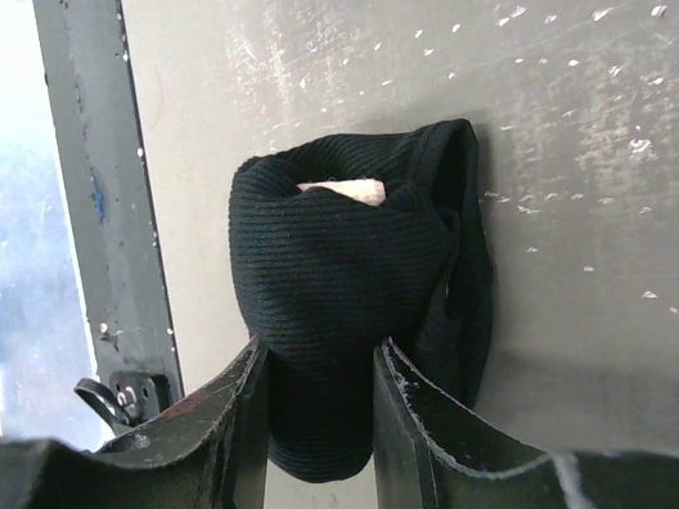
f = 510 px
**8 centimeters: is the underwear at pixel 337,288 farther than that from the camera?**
Yes

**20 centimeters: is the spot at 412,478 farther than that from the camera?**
No

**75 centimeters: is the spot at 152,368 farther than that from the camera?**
No

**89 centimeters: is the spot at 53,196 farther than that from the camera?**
No

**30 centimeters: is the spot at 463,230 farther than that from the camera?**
No

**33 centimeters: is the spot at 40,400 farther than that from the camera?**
Yes

